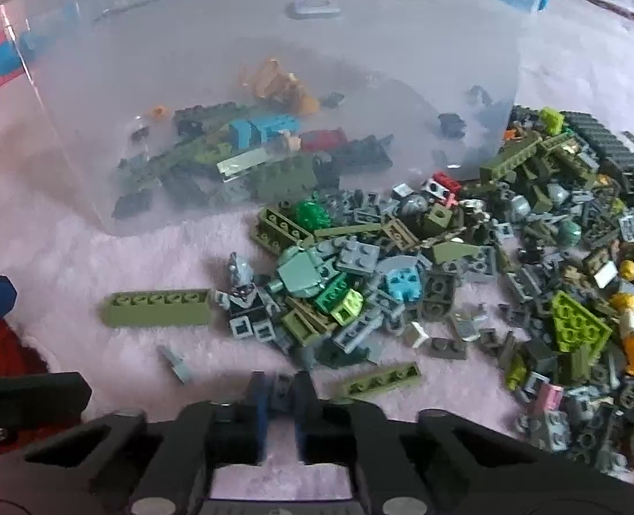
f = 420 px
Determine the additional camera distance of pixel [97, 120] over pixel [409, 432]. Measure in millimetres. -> 80 millimeters
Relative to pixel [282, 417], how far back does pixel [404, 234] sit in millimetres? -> 57 millimeters
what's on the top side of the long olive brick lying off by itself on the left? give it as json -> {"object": "long olive brick", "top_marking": "a row of round studs"}
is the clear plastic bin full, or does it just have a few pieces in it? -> it's far from full, with just a small heap of pieces in it.
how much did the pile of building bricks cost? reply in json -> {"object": "pile of building bricks", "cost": null, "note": "can't tell the price from a photo"}
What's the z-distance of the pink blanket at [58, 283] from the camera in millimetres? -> 194 millimeters
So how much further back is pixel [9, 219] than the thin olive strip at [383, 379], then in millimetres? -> 69 millimeters
